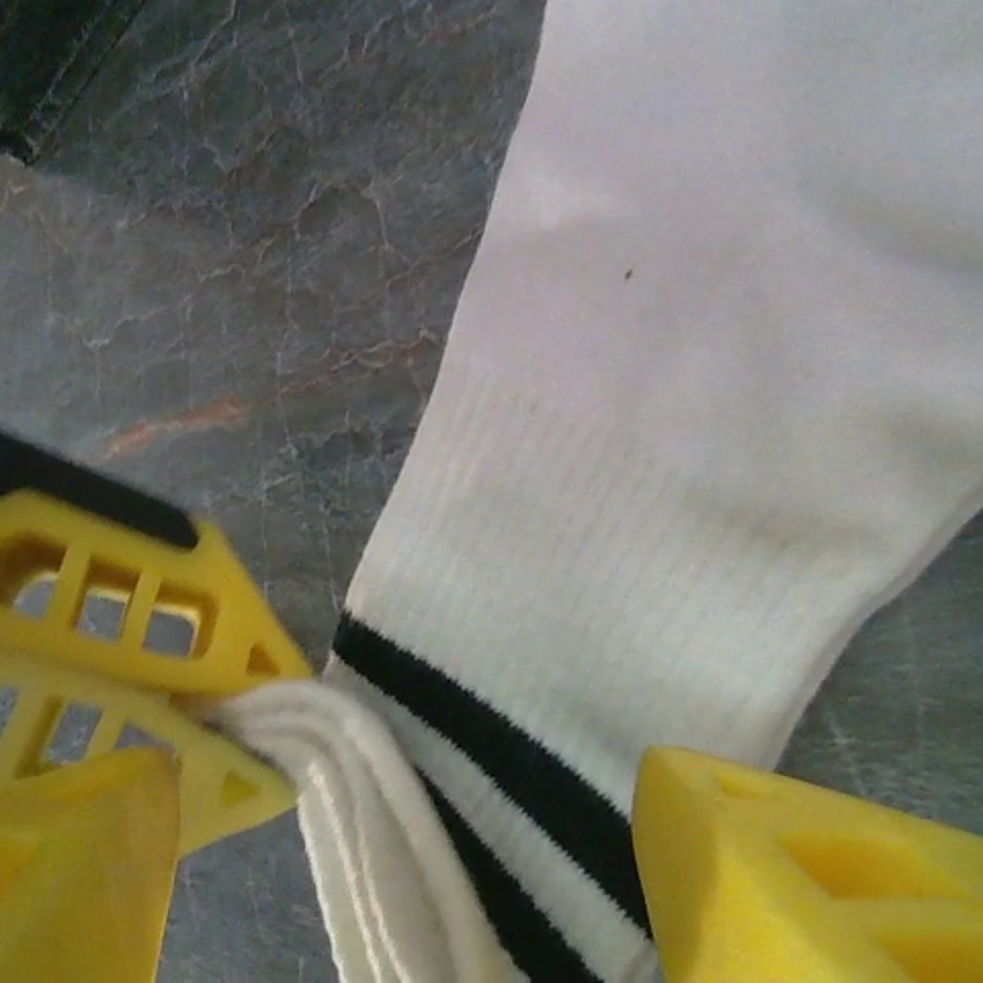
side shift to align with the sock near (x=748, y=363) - right 48 mm
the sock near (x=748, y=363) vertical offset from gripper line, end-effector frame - up 39 mm
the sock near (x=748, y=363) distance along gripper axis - 40 mm
